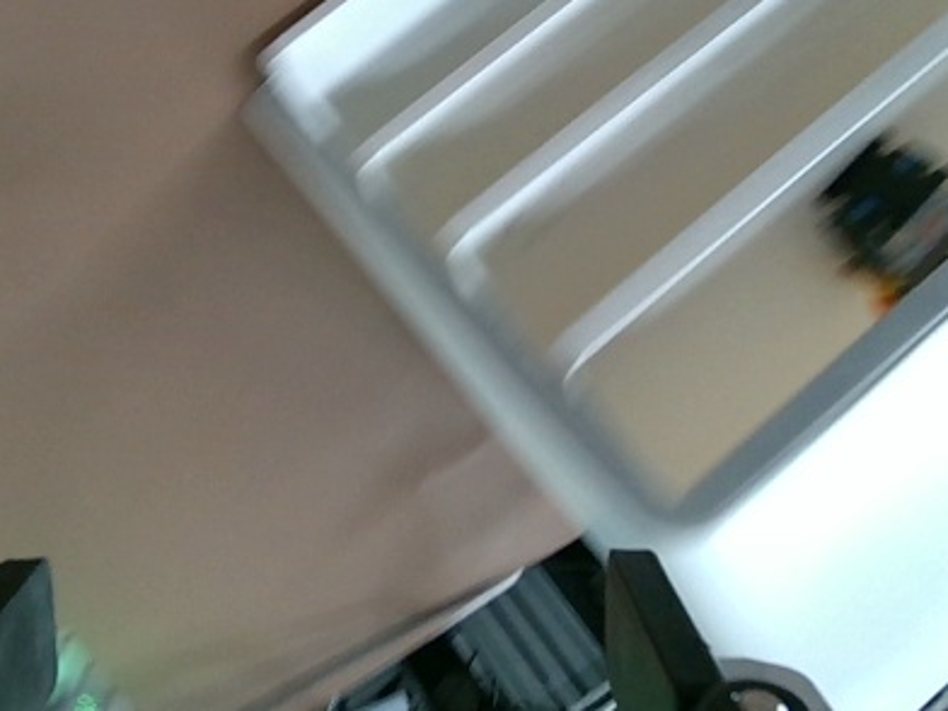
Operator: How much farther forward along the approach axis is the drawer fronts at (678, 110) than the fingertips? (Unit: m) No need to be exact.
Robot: Roughly 0.19 metres.
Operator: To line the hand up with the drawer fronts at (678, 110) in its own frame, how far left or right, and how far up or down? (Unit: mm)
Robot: Right 114 millimetres and up 86 millimetres.
